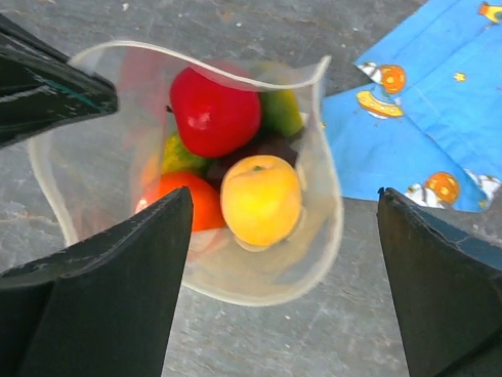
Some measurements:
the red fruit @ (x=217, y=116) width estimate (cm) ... 7
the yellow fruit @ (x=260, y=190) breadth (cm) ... 6
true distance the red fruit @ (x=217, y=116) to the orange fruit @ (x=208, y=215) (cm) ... 8
